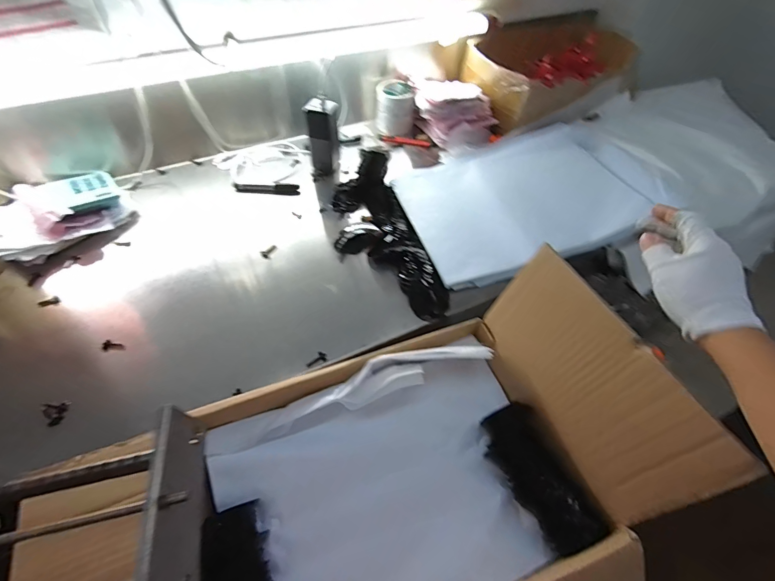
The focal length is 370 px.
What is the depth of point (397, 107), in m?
0.861
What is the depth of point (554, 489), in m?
0.409
